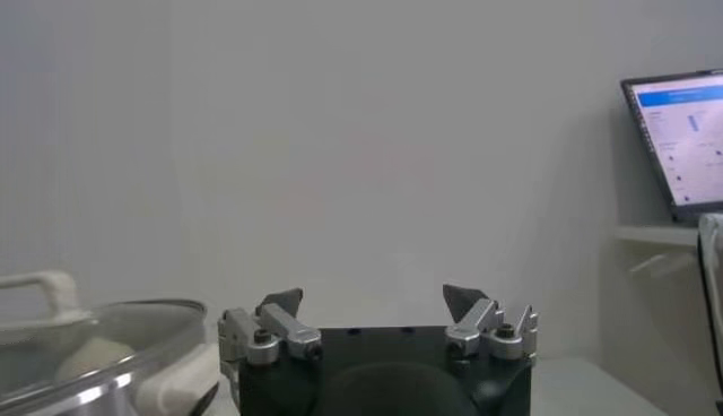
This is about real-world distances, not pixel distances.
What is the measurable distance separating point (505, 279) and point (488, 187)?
16.7cm

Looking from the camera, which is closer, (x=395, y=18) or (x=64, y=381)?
(x=64, y=381)

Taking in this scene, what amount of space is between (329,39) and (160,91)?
31.0cm

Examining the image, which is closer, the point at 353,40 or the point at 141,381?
the point at 141,381

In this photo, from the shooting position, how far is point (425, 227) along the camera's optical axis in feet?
2.157

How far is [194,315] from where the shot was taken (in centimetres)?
36.6

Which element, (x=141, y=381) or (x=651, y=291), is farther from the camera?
(x=651, y=291)

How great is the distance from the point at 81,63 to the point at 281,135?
0.374 meters

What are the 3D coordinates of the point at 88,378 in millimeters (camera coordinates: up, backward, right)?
(-107, -242, -181)

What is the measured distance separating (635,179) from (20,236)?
109.4 cm

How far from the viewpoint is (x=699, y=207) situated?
549mm

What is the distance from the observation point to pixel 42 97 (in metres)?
0.648

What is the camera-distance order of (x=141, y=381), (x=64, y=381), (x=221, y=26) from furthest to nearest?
(x=221, y=26)
(x=141, y=381)
(x=64, y=381)

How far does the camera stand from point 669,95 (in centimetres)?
61.0

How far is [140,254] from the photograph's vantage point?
0.661 meters

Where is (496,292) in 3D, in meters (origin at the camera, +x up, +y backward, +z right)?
(-0.137, -0.659, 0.235)

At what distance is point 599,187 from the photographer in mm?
657

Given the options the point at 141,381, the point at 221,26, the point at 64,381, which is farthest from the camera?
the point at 221,26

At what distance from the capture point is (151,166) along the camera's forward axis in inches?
25.93

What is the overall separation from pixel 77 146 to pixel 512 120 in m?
0.770

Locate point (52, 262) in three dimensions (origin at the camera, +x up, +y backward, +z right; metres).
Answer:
(-0.085, -0.653, -0.552)

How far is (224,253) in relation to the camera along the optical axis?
0.667m

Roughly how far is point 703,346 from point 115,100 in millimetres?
1129
